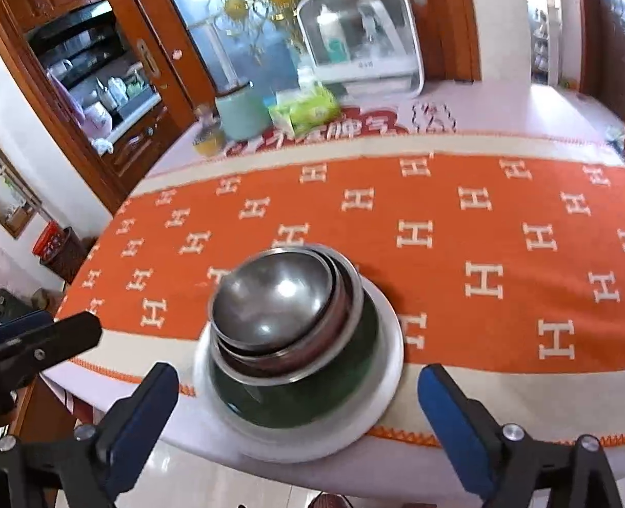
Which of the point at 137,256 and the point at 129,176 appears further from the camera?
the point at 129,176

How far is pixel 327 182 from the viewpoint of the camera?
0.507 m

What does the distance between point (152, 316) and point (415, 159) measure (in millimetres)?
486

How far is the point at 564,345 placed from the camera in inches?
9.36

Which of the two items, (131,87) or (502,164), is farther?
(131,87)

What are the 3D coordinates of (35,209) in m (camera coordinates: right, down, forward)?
(-1.500, -0.284, 1.198)

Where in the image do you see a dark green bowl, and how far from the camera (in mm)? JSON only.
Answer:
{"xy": [318, 391], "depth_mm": 228}

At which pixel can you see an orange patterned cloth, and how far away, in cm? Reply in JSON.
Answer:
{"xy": [502, 232], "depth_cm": 35.1}

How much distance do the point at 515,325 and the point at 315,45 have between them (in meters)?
0.684

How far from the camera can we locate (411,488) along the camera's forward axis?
20.5cm

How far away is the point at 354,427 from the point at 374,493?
0.069 metres

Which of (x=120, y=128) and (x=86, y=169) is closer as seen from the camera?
(x=86, y=169)

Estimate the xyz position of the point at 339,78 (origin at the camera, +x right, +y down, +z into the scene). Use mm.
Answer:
(66, -406, 642)

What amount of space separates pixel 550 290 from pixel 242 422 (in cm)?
36.1

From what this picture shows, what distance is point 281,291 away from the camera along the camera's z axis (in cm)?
26.9

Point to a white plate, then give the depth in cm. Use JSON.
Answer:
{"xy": [387, 366], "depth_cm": 27.1}

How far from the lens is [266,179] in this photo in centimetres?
56.4

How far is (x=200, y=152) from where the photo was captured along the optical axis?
70.2cm

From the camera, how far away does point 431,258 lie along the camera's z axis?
1.174ft

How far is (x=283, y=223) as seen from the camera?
0.468 m
